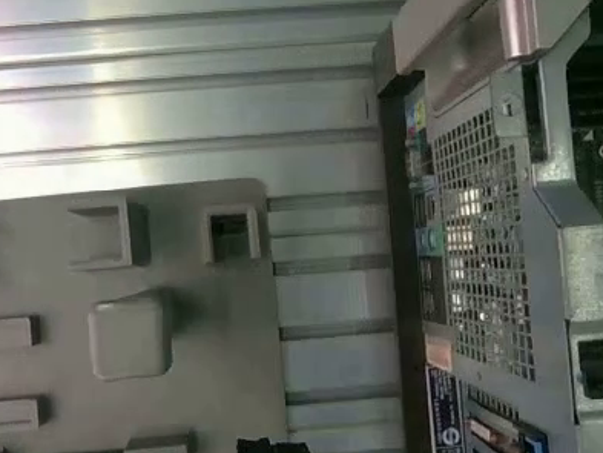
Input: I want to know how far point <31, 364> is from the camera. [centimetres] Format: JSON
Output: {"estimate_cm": 34.2}
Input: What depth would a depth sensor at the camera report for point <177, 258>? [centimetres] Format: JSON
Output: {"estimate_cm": 35.9}
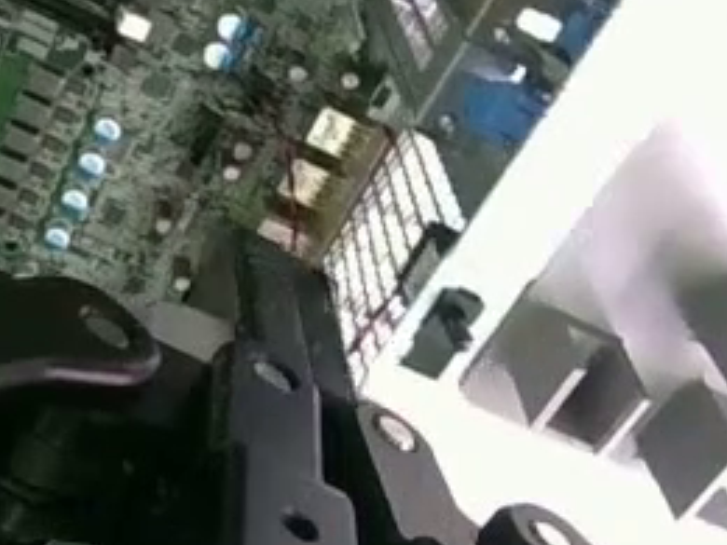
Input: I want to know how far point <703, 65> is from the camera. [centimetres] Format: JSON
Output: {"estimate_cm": 37.0}
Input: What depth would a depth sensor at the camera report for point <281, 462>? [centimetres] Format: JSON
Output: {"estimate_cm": 10.3}
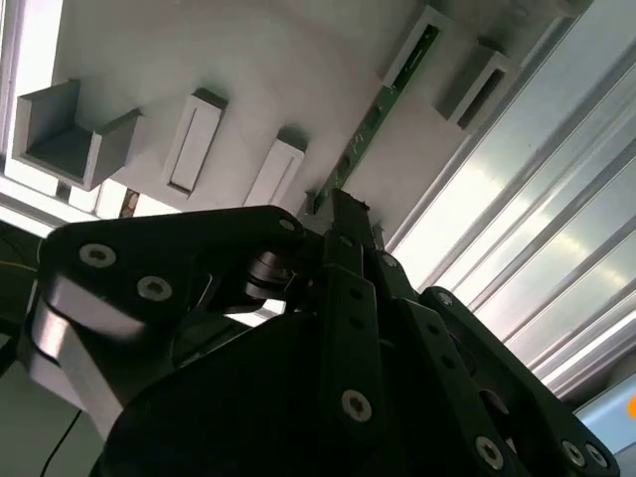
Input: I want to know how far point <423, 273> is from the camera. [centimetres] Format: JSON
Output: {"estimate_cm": 26.7}
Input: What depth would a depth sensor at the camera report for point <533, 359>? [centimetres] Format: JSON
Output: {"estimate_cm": 30.5}
